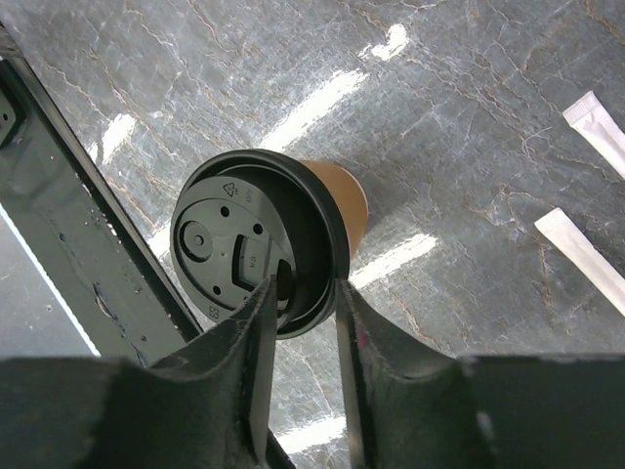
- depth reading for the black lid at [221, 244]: 0.16 m
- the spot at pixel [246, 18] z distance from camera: 0.24 m
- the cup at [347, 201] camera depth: 0.19 m
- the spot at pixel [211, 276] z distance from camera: 0.17 m
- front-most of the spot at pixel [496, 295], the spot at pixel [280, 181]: The spot at pixel [280, 181]
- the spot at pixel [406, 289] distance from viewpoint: 0.25 m
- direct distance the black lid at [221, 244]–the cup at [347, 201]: 0.07 m
